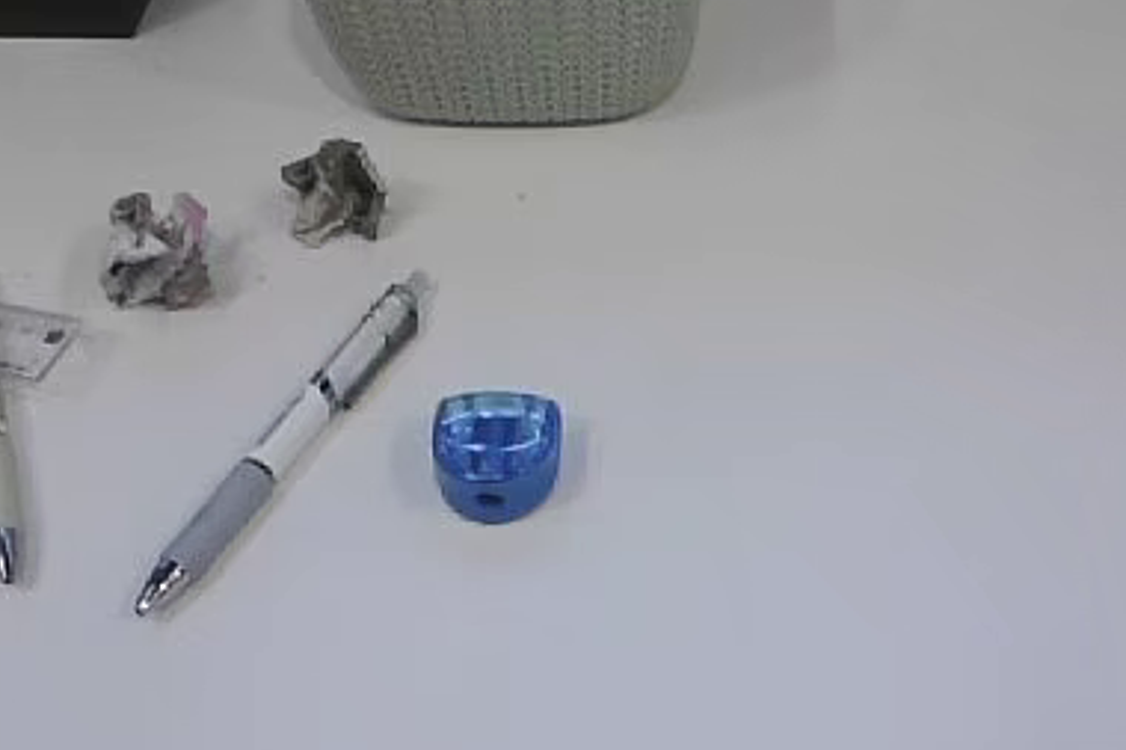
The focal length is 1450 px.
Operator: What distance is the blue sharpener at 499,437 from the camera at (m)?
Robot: Roughly 0.425 m.
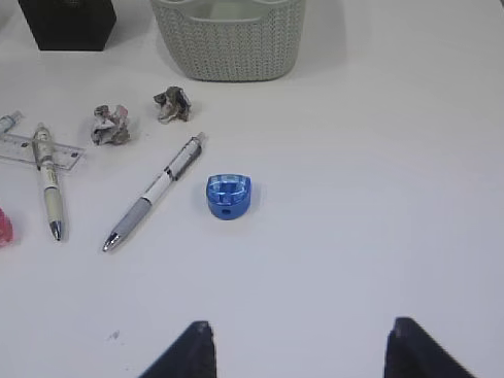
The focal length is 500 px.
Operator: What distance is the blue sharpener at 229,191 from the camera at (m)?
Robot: Roughly 0.427 m.
